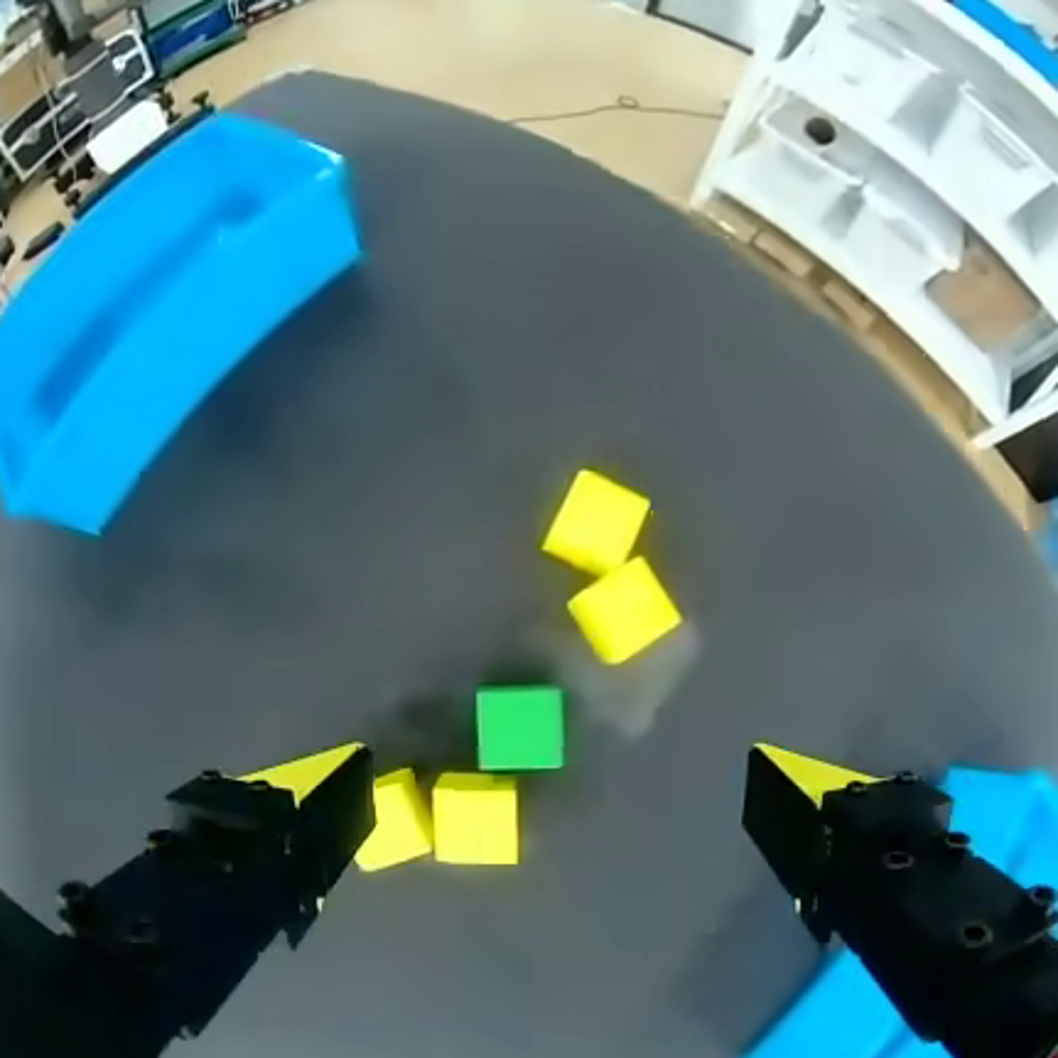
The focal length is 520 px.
the small green cube near (516, 718) width (real) - 3.0 centimeters
estimated width of the yellow cube near (592, 533) - 3.0 centimeters
